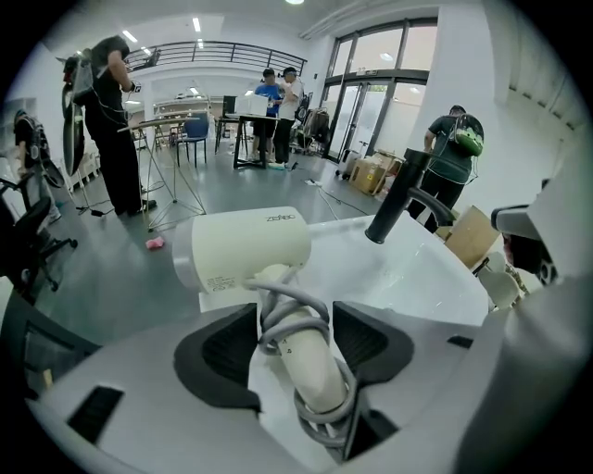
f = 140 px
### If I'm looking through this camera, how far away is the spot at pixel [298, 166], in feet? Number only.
7.9

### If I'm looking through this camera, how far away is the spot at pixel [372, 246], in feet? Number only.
0.8

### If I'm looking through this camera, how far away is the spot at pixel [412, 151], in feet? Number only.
0.5

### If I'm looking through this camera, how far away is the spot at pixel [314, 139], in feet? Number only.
11.7

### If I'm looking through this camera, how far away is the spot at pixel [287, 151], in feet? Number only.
6.7

